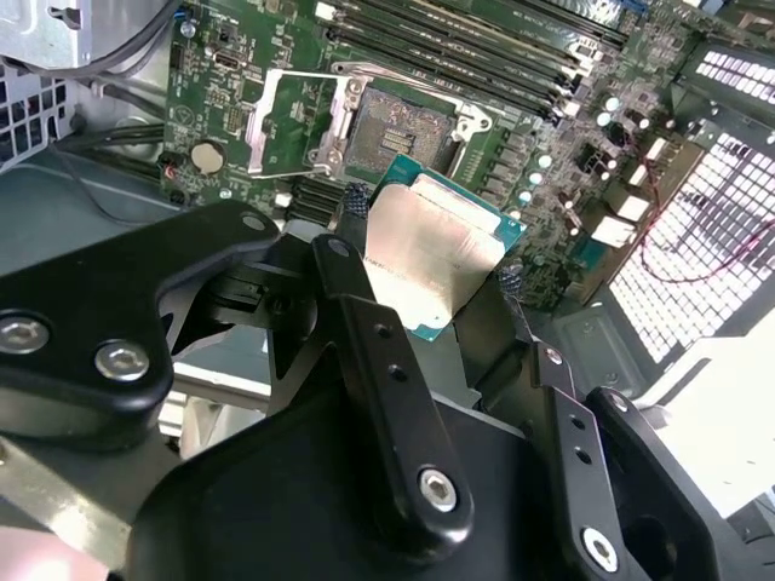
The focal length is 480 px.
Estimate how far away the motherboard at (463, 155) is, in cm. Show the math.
Actual size ≈ 32.3 cm
Endpoints: (162, 155), (677, 155)
Apparent size = 677 − 162 = 515 px
Distance from the camera = focal length × actual size / apparent size = 480 × 32.3 / 515 = 30.1 cm
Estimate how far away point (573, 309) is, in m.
0.34
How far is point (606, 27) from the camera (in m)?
0.26
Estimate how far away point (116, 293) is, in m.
0.07
